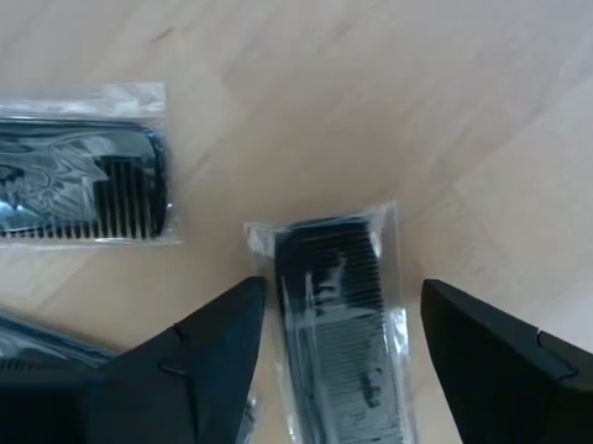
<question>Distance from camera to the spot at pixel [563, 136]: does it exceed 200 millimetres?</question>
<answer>no</answer>
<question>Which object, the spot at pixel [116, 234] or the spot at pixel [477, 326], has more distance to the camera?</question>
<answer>spot at pixel [116, 234]</answer>
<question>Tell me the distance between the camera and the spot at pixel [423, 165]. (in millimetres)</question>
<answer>100</answer>
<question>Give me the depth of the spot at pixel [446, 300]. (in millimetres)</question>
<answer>89</answer>
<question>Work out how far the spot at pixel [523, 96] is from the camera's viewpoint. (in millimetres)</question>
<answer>97</answer>
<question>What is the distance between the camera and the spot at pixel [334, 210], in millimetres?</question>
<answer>102</answer>
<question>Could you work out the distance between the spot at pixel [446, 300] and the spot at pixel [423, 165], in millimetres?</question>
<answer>34</answer>
